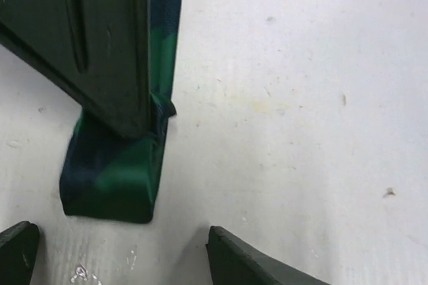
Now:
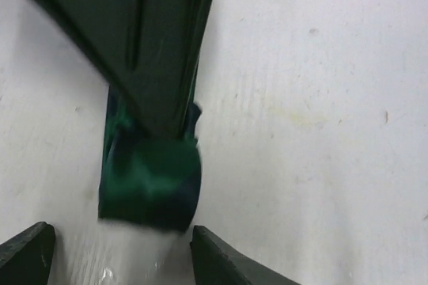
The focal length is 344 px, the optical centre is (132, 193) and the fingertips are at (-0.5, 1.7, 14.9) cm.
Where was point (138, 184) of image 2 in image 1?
[102, 183]
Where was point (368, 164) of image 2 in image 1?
[328, 147]
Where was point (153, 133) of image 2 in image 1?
[116, 130]
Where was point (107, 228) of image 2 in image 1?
[76, 226]
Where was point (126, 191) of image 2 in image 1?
[90, 190]
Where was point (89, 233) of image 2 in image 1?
[59, 233]
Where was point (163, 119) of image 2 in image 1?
[127, 115]
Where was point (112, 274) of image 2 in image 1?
[86, 271]
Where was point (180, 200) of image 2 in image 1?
[145, 196]
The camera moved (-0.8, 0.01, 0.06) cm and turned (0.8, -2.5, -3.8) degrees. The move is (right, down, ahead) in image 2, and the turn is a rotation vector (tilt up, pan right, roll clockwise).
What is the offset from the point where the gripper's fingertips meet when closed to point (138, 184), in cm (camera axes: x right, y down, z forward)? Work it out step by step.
In image 1: (102, 183)
Lens distortion: small
Corrected for the turn = (102, 183) rotated by (-0.8, 2.5, 3.8) degrees = (118, 186)
Shift in x = 118 - 138 = -20 px
Pixels from centre = 118 - 132 = -14 px
Depth = (focal length * move right - pixels from centre * move ahead) / shift = (344 * (-0.8) - (-14) * 0.06) / (-20) = (-275.2 - (-0.84)) / (-20) = -274.36 / (-20) = 13.7 cm
Right of the camera = (x - centre x) * depth / focal length = (138 - 132) * 13.7 / 344 = 0.2 cm
Down from the camera = (y - centre y) * depth / focal length = (184 - 193) * 13.7 / 344 = -0.4 cm
Offset = (right, down, depth) - fingertips = (0.2, -0.4, 13.7) - (-0.5, 1.7, 14.9) = (0.7, -2.1, -1.2) cm
Would the fingertips close on that exact spot? no
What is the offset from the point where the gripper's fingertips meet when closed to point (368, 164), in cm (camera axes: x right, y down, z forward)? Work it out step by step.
In image 1: (328, 147)
Lens distortion: small, but the shift is too small to rely on once the turn is undone
Depth by eye ~ 16.0 cm
Right of the camera = (x - centre x) * depth / focal length = (368 - 132) * 16.0 / 344 = 11.0 cm
Down from the camera = (y - centre y) * depth / focal length = (164 - 193) * 16.0 / 344 = -1.3 cm
Offset = (right, down, depth) - fingertips = (11.0, -1.3, 16.0) - (-0.5, 1.7, 14.9) = (11.5, -3.0, 1.1) cm
Would the fingertips close on that exact spot? no
